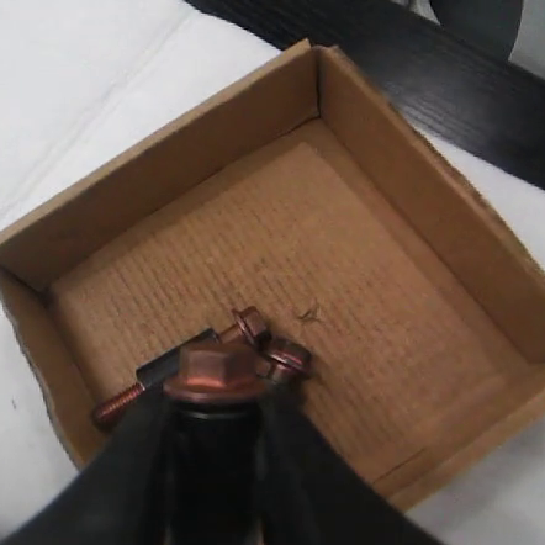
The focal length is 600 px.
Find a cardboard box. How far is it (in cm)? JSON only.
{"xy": [289, 197], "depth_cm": 26.3}
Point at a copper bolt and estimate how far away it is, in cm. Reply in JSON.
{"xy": [215, 375], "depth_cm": 10.8}
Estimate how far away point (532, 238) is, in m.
0.246
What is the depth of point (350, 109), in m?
0.247
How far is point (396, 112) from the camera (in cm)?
22.9
